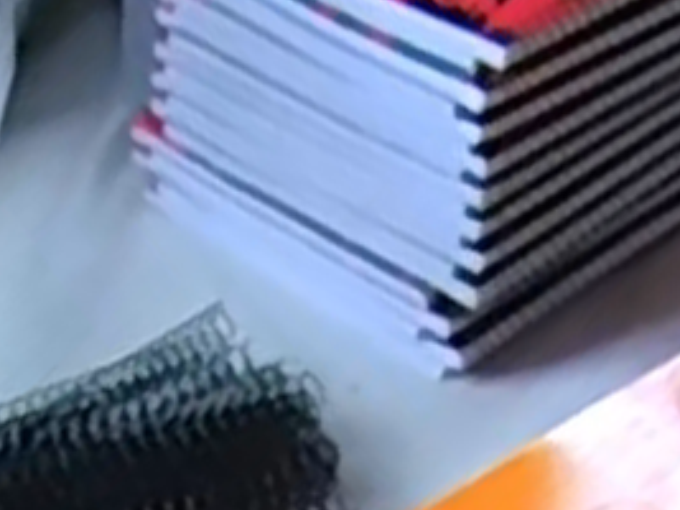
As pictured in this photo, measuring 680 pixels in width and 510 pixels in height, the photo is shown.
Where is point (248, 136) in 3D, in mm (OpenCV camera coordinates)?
(-32, -42, 684)

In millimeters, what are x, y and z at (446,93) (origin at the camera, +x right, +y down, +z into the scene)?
(33, -50, 596)

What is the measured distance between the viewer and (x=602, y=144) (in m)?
0.653

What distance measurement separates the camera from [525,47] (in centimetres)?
59.9

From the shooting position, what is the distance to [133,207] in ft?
2.357

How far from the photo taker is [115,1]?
2.711 feet

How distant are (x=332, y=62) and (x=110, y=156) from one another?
137 mm

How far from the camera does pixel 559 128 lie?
2.057ft

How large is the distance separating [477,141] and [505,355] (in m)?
0.082

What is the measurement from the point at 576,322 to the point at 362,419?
0.089m

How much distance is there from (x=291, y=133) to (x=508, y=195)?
8.7cm

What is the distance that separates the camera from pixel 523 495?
1.797 ft

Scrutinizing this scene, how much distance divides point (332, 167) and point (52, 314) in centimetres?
12.6

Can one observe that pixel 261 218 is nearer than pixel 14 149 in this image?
Yes

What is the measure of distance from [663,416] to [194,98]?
0.215 meters

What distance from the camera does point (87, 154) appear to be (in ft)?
2.459

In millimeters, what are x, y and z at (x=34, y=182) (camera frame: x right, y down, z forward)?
(-117, -28, 744)

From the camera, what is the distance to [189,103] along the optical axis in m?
0.697

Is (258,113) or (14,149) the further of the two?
(14,149)

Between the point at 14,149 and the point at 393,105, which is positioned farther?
the point at 14,149

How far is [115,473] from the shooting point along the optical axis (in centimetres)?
58.0
